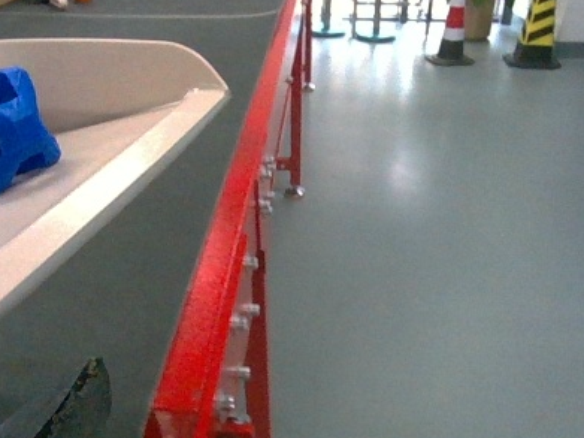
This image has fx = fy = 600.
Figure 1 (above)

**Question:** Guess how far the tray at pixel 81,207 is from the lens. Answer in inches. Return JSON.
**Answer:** {"value_in": 8.6}

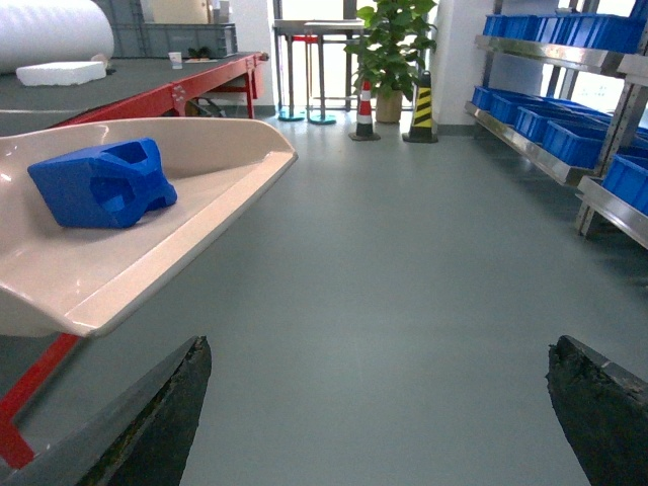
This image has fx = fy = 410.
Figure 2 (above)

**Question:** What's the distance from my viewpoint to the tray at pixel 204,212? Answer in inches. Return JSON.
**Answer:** {"value_in": 9.4}

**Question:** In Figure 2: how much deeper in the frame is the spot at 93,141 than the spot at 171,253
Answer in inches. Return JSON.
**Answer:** {"value_in": 4.5}

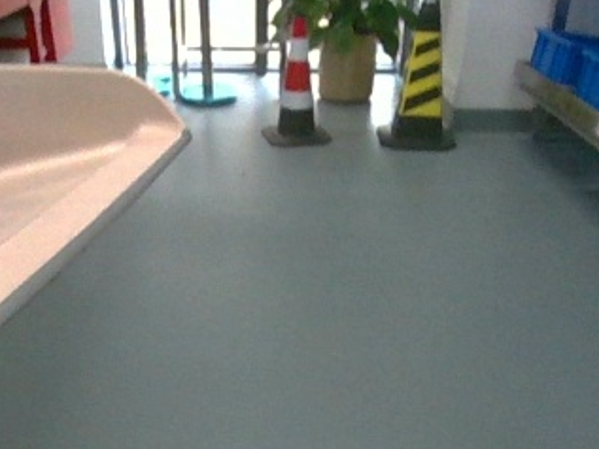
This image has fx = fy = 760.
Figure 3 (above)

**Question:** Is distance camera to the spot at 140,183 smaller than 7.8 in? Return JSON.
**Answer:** {"value": false}

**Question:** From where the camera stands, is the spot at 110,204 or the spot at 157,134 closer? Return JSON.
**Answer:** {"value": "spot at 110,204"}

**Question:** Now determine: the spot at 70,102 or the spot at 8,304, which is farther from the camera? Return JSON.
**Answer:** {"value": "spot at 70,102"}

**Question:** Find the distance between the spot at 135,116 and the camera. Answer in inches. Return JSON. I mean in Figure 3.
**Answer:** {"value_in": 13.1}

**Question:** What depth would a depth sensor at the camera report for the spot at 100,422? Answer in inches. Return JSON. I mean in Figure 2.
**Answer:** {"value_in": 2.7}

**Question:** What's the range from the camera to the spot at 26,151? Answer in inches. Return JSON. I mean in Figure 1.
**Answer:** {"value_in": 10.5}

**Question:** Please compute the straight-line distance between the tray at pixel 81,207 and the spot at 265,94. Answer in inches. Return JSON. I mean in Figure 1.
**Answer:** {"value_in": 30.3}

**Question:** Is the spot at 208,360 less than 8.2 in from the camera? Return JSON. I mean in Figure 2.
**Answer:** {"value": true}

